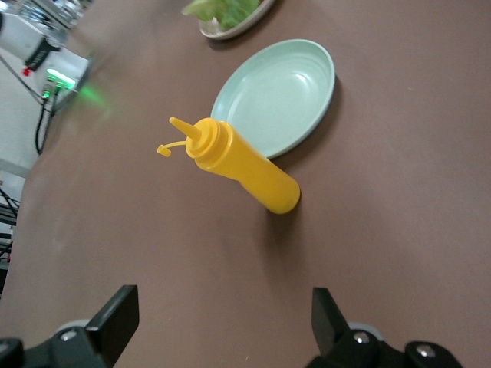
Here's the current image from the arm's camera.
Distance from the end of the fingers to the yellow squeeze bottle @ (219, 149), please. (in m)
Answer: Estimated at 0.118 m.
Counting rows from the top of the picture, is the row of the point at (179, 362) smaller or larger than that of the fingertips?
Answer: The row number is larger for the point at (179, 362).
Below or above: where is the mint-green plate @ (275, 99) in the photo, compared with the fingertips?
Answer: The mint-green plate @ (275, 99) appears above the fingertips in the photo.
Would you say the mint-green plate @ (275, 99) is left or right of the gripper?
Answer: I'd say right.
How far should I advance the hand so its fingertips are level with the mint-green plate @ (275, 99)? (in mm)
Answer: Still 281 mm.
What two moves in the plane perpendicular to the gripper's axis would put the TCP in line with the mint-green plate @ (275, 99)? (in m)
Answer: The in-plane displacement from the gripper axis to the mint-green plate @ (275, 99) amounts to 0.053 m right and 0.152 m up.
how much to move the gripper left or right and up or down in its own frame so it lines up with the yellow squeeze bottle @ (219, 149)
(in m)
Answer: It's 0.011 m left and 0.079 m up in the gripper's frame.
